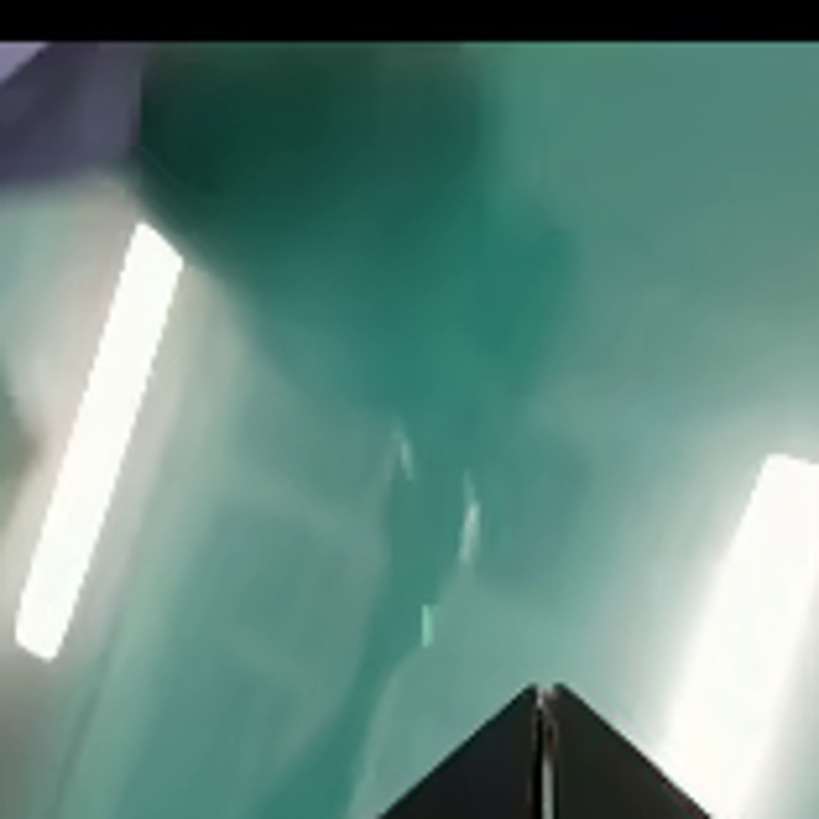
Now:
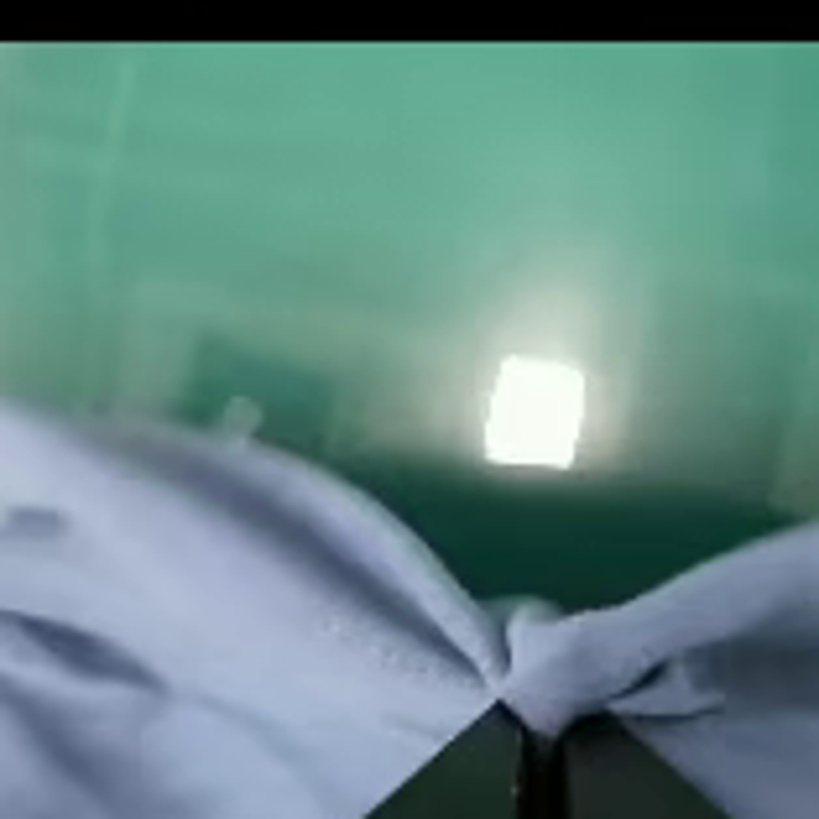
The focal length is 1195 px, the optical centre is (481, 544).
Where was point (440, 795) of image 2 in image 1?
on the gripper
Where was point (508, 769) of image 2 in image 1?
on the gripper
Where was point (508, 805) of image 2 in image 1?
on the gripper
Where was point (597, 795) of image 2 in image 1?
on the gripper
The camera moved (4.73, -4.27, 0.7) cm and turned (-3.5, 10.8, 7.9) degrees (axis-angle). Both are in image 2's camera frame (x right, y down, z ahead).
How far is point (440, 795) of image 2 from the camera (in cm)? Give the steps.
Same point in image 1: it moves with the camera, so can't triangulate
Depth ≈ 12.8 cm
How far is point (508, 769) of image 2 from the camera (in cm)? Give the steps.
Same point in image 1: it moves with the camera, so can't triangulate
Depth ≈ 13.6 cm
